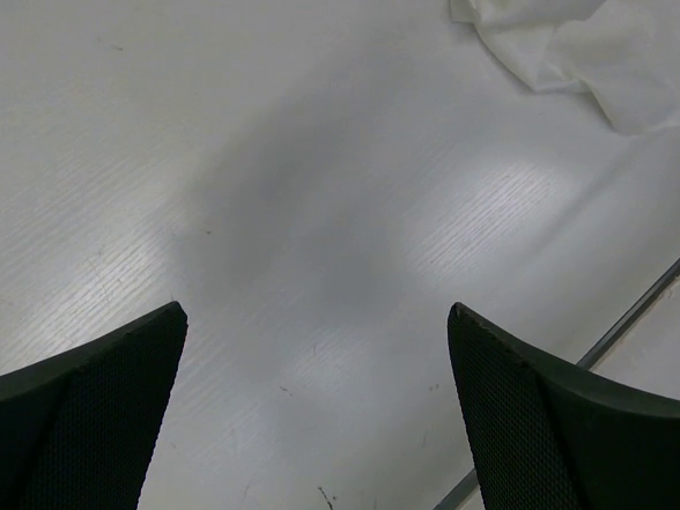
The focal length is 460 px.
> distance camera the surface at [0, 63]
263 millimetres
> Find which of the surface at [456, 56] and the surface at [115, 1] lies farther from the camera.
The surface at [456, 56]
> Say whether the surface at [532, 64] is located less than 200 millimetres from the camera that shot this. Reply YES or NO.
NO
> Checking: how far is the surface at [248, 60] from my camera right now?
301 millimetres
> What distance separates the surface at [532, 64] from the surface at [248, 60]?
211 millimetres
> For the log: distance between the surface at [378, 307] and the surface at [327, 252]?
57 millimetres
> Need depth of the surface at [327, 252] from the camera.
327 millimetres
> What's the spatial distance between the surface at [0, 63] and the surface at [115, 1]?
76 millimetres
